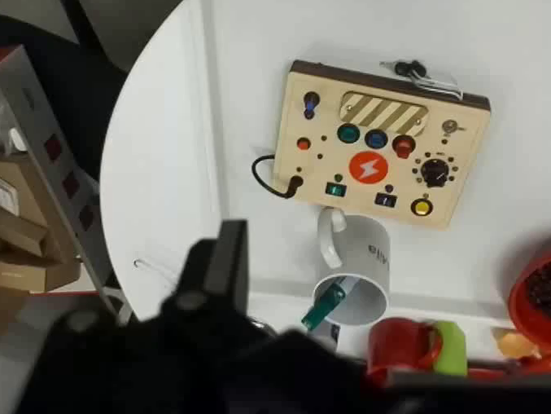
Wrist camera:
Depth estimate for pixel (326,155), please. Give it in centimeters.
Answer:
62.6 cm.
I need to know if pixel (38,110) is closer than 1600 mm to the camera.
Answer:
Yes.
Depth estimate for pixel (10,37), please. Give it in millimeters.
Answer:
1052 mm.
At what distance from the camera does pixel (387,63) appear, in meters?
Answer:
0.583 m.
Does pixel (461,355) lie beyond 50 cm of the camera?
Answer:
Yes.
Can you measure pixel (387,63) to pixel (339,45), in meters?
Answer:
0.051 m.
